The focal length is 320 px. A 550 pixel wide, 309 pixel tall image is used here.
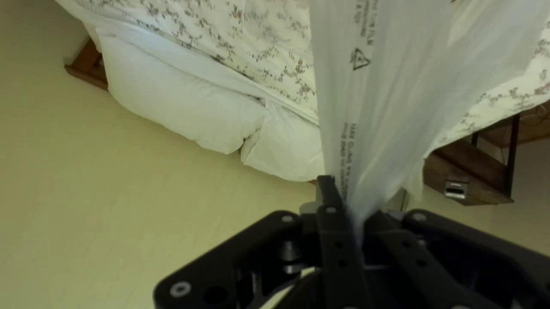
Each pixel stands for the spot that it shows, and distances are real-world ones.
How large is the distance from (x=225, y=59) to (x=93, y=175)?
77.6cm

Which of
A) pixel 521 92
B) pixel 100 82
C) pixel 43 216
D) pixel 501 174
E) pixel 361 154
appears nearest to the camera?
pixel 361 154

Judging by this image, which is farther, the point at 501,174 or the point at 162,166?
the point at 501,174

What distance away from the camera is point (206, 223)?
57.99 inches

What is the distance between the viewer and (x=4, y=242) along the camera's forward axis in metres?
1.163

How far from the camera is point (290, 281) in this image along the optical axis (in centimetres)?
12.0

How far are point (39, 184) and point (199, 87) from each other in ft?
2.471

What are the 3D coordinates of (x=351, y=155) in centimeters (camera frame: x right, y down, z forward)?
(3.3, -0.1, 13.9)

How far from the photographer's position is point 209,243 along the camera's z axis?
1.454 metres

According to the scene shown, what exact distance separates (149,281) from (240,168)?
64.4 centimetres

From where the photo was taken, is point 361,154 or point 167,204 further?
point 167,204

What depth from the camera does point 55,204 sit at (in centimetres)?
125.6

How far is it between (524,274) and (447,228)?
25 mm

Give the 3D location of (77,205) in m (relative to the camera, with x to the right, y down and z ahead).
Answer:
(-0.813, 0.200, 1.287)

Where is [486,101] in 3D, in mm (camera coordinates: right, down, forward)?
(548, -145, 826)

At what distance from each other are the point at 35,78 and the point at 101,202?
59.0cm

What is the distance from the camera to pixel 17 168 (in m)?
1.233

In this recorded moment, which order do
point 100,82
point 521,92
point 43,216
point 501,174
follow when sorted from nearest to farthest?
point 521,92, point 43,216, point 100,82, point 501,174

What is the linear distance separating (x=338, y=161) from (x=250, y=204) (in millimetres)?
1462

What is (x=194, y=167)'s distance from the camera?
1.511m

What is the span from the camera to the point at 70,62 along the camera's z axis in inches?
54.85

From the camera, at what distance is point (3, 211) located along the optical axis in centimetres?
118.3

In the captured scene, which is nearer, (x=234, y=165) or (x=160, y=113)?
(x=160, y=113)
